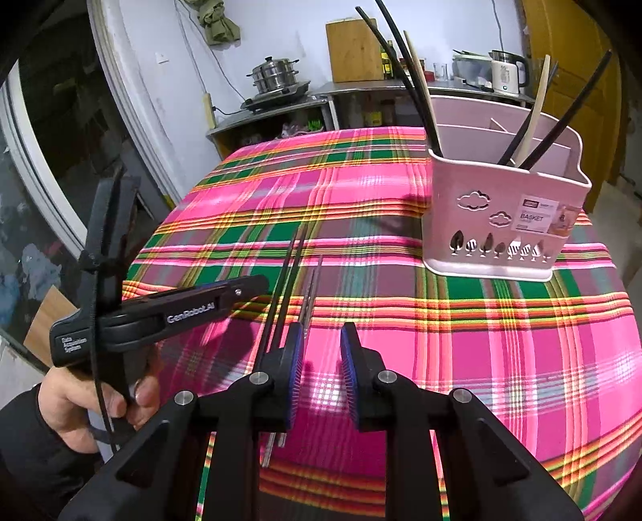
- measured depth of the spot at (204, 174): 127.8 cm.
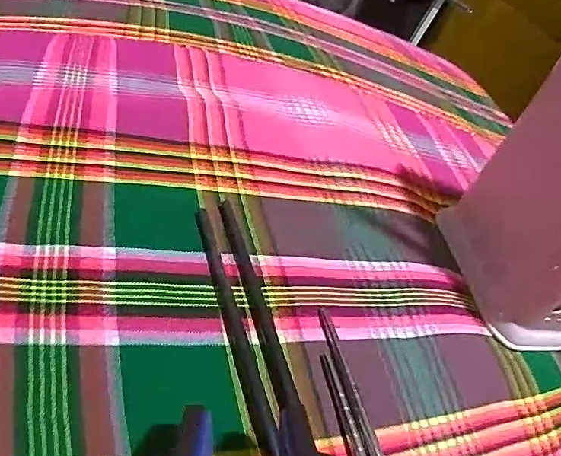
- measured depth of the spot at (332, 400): 15.5 cm.
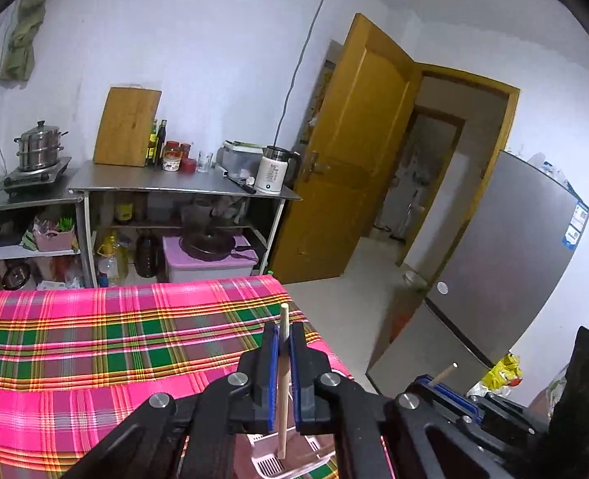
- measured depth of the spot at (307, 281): 203.7 cm.
